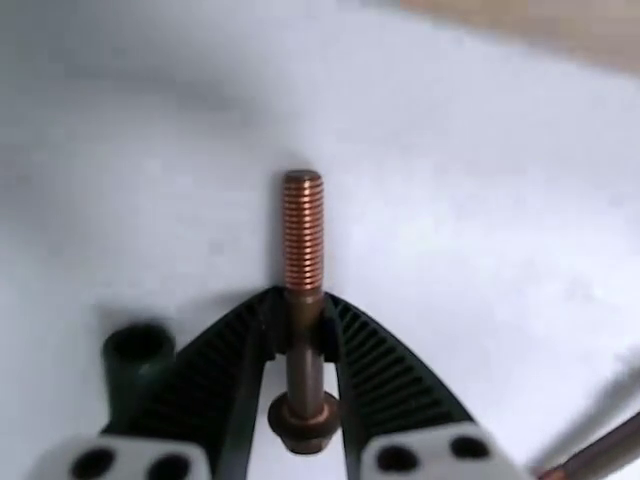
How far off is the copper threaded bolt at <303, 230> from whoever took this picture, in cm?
10.3 centimeters

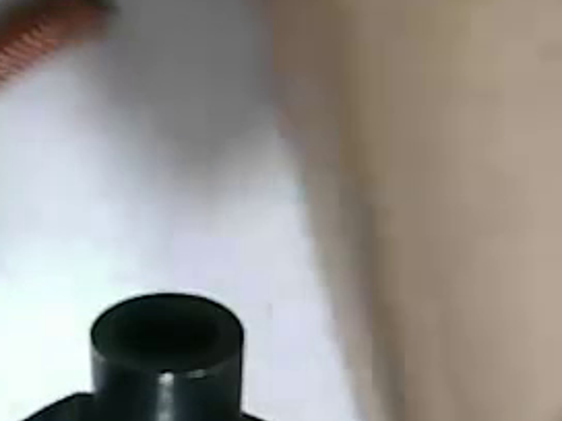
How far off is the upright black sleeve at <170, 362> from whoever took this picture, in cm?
10.6 centimeters

